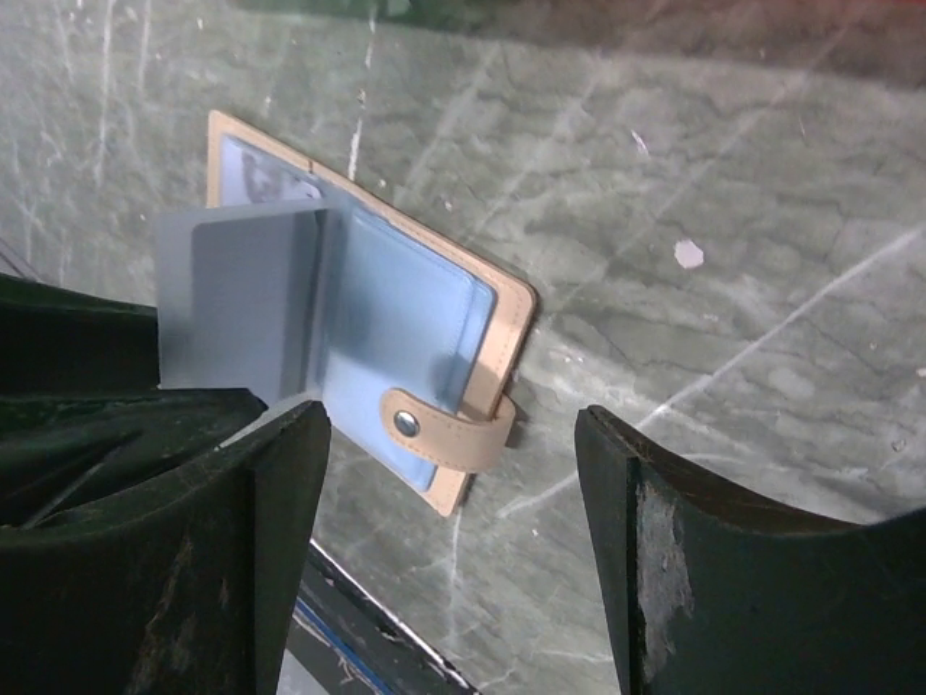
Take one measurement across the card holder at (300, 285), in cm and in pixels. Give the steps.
Actual span ~ 12.2 cm
Edges: (158, 233), (512, 405)
Span in pixels = sqrt((512 - 158)**2 + (405 - 233)**2) = 394 px
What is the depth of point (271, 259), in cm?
19.5
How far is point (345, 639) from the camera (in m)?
0.321
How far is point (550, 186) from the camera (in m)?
0.158
